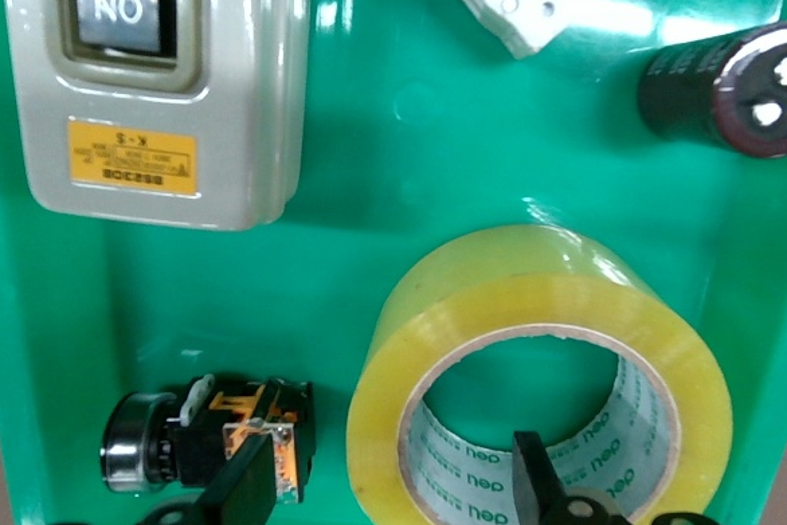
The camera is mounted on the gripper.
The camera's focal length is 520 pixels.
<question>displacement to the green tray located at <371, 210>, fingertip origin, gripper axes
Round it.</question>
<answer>left by 1 cm, then up by 8 cm, then forward by 2 cm</answer>
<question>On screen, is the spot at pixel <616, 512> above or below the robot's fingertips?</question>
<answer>below</answer>
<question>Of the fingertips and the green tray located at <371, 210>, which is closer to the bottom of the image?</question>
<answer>the fingertips</answer>
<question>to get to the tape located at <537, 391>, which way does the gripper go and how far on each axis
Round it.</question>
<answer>right by 5 cm, then up by 1 cm, then forward by 3 cm</answer>
